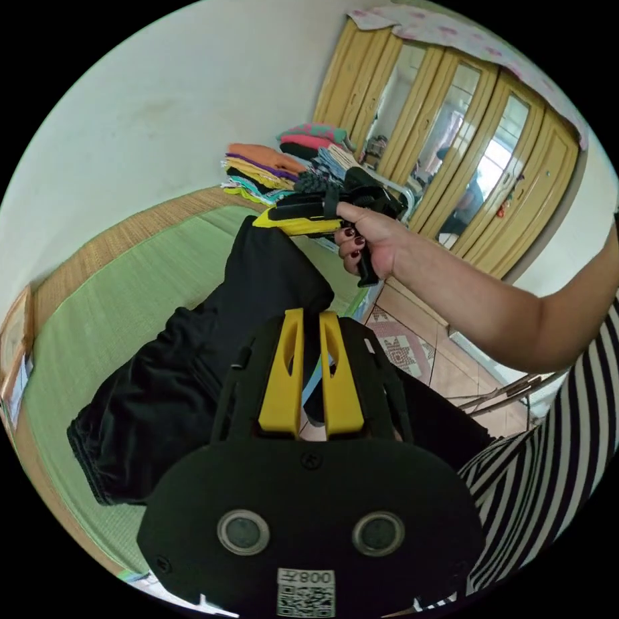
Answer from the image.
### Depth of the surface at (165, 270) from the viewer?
I'd estimate 34.3 cm.

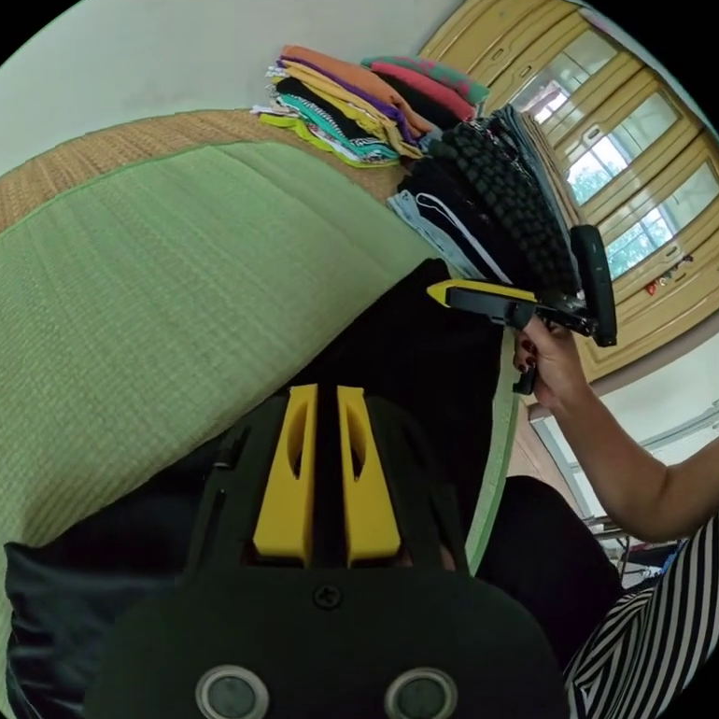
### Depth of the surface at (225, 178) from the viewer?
I'd estimate 24.2 cm.

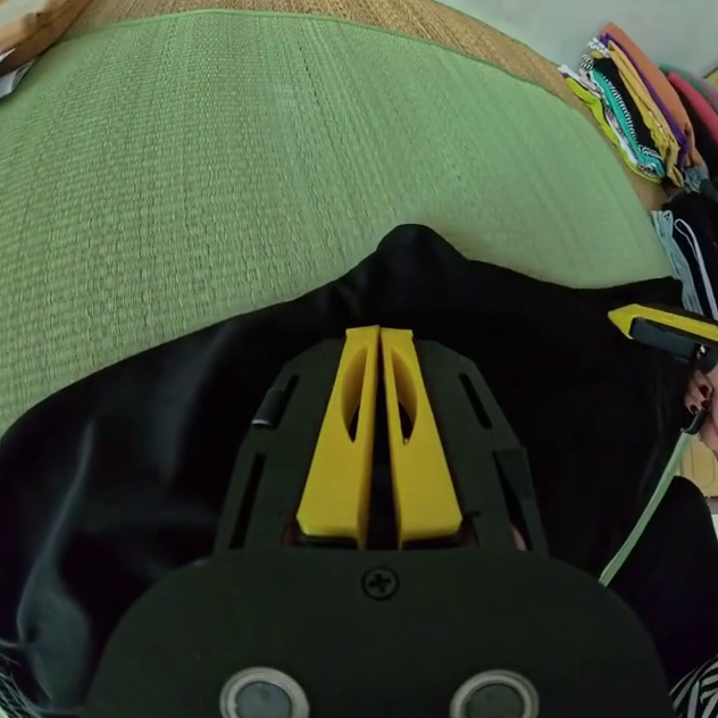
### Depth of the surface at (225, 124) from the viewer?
I'd estimate 14.8 cm.

